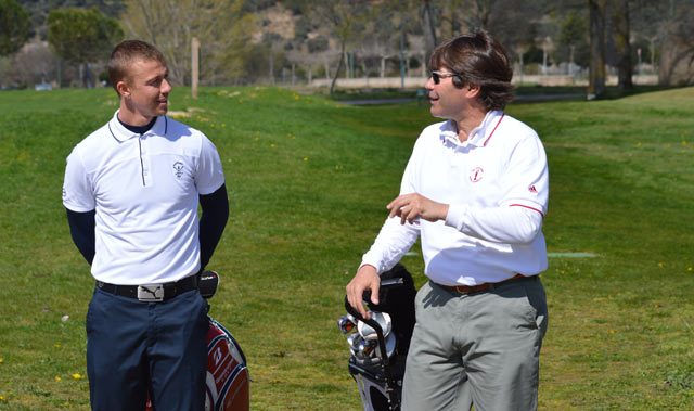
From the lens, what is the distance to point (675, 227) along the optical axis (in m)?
14.9

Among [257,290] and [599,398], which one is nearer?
[599,398]

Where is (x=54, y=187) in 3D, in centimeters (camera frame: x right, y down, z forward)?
(-549, -35, 1669)

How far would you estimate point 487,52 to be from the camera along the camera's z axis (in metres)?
3.40

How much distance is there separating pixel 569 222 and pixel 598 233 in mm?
930

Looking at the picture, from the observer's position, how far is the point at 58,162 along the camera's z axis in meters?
18.2

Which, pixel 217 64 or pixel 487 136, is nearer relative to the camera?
pixel 487 136

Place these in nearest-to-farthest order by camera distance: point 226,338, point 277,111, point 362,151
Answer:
point 226,338, point 362,151, point 277,111

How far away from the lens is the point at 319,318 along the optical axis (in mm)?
9008

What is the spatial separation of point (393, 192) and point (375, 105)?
26053mm

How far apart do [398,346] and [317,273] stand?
7037 mm

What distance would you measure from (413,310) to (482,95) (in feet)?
3.72

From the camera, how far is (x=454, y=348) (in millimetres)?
3447

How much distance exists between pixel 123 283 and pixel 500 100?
1.70m

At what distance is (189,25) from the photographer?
53.9 meters

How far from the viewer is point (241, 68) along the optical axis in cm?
6612

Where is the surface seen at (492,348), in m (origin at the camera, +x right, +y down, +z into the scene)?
(0.55, 0.54, 3.34)

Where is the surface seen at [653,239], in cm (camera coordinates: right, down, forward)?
(474, 52, 1373)

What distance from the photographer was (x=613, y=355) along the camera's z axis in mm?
7641

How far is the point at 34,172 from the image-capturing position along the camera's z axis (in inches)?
688

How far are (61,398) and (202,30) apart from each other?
168 feet

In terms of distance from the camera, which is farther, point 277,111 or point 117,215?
point 277,111

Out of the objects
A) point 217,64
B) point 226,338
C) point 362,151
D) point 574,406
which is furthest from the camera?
point 217,64
